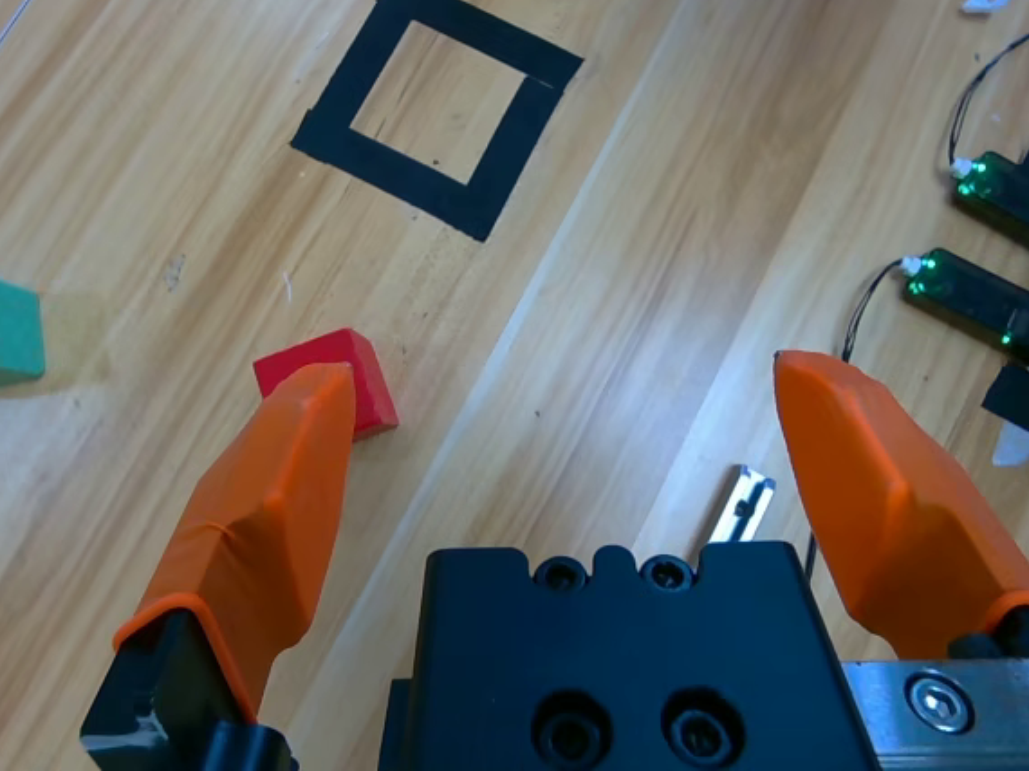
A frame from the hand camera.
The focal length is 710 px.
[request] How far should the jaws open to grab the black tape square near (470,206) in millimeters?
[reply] 101 millimetres
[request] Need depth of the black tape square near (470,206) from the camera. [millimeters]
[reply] 324 millimetres
